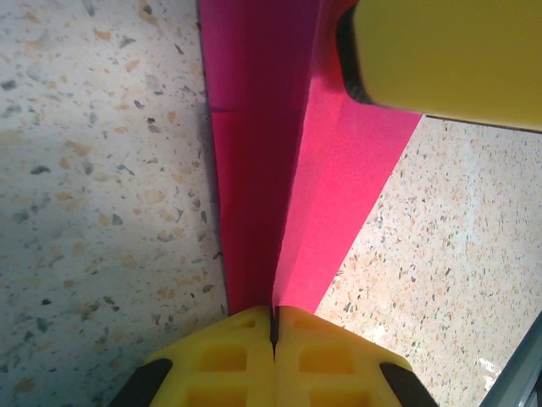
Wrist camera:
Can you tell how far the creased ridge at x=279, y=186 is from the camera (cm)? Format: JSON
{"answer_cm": 8.8}
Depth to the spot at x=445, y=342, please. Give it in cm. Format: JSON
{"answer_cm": 17.0}
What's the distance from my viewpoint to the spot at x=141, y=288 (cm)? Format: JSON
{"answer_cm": 7.5}
